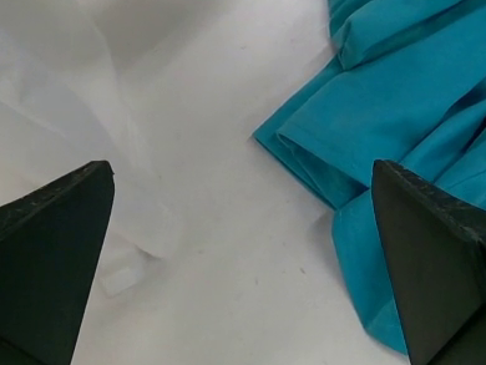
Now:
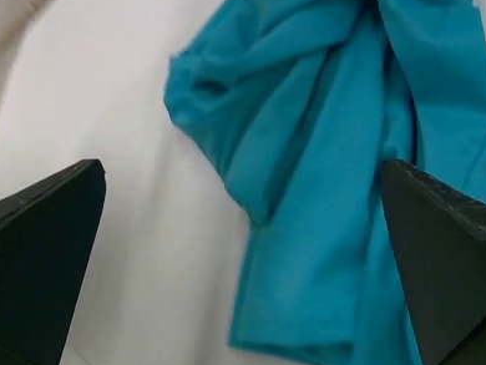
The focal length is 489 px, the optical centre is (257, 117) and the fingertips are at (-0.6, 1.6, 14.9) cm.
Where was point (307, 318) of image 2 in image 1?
[346, 150]
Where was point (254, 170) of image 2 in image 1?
[380, 23]
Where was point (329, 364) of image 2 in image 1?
[327, 196]
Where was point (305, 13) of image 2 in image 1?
out of view
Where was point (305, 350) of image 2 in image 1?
[319, 172]
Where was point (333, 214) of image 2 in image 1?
[416, 98]
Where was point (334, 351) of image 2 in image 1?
[342, 187]
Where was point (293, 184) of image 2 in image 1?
[392, 58]
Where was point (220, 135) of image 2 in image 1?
out of view
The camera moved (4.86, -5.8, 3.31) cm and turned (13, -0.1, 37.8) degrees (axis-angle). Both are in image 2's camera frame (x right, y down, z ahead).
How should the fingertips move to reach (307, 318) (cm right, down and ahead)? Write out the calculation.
Same point in image 1: (346, 150)
Lens distortion: small
Corrected for the turn = (346, 150) rotated by (-13, 0.1, -37.8) degrees = (387, 192)
Disparity in y = 192 - 318 = -126 px
Pixels from centre = 192 - 117 = 75 px
Depth = (focal length * move down - pixels from centre * move ahead) / disparity = (489 * (-5.8) - 75 * 3.31) / (-126) = (-2836.2 - 248.25) / (-126) = -3084.45 / (-126) = 24.5 cm
Right of the camera = (x - centre x) * depth / focal length = (307 - 257) * 24.5 / 489 = 2.5 cm
Down from the camera = (y - centre y) * depth / focal length = (318 - 117) * 24.5 / 489 = 10.1 cm
Offset = (right, down, depth) - fingertips = (2.5, 10.1, 24.5) - (-0.6, 1.6, 14.9) = (3.1, 8.5, 9.6) cm
Would the fingertips close on that exact spot? no
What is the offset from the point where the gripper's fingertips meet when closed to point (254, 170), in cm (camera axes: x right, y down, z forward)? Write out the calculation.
Same point in image 1: (380, 23)
Lens distortion: small
Corrected for the turn = (380, 23) rotated by (-13, 0.1, -37.8) degrees = (331, 74)
Disparity in y = 74 - 170 = -96 px
Pixels from centre = 74 - 117 = -43 px
Depth = (focal length * move down - pixels from centre * move ahead) / disparity = (489 * (-5.8) - (-43) * 3.31) / (-96) = (-2836.2 - (-142.33)) / (-96) = -2693.87 / (-96) = 28.1 cm
Right of the camera = (x - centre x) * depth / focal length = (254 - 257) * 28.1 / 489 = -0.2 cm
Down from the camera = (y - centre y) * depth / focal length = (170 - 117) * 28.1 / 489 = 3.0 cm
Offset = (right, down, depth) - fingertips = (-0.2, 3.0, 28.1) - (-0.6, 1.6, 14.9) = (0.4, 1.4, 13.2) cm
Would the fingertips close on that exact spot? no
